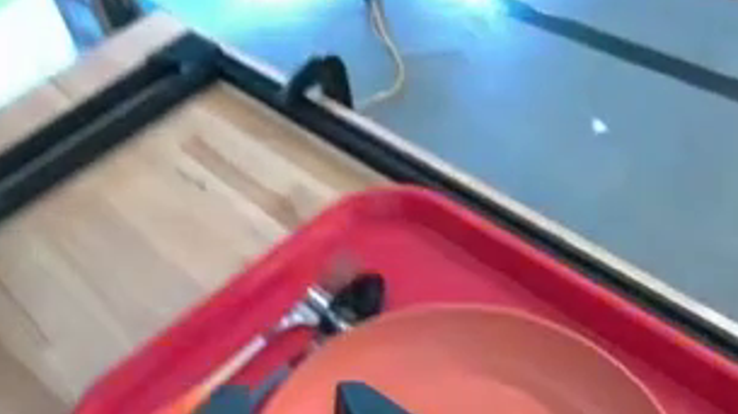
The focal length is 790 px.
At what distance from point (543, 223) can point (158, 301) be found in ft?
1.00

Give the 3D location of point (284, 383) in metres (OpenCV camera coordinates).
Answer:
(-0.056, 0.116, 0.507)

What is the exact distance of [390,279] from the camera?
614mm

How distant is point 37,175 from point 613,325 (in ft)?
1.74

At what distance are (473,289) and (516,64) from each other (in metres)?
1.75

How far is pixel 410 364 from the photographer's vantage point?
536 millimetres

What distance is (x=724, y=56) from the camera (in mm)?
2171

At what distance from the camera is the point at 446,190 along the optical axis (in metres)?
0.67

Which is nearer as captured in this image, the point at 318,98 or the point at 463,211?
the point at 463,211

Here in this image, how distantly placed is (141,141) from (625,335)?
1.575ft

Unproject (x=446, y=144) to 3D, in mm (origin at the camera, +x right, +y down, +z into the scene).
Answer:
(182, -153, 2062)

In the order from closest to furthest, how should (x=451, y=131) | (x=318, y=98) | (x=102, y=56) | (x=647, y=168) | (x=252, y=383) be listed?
(x=252, y=383), (x=318, y=98), (x=102, y=56), (x=647, y=168), (x=451, y=131)

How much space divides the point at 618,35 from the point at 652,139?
42.6cm

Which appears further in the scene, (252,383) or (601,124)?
(601,124)

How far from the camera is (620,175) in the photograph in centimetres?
191.1

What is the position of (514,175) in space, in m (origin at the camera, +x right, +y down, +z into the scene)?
(0.327, -0.068, 1.947)

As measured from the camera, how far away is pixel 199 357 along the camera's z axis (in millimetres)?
574

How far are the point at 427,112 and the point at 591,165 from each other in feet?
1.46

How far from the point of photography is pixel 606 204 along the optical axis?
184.9cm

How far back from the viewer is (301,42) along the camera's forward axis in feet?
8.15

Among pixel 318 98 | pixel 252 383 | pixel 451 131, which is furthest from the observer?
pixel 451 131

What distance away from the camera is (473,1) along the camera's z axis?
251.1 cm

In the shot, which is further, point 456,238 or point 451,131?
point 451,131
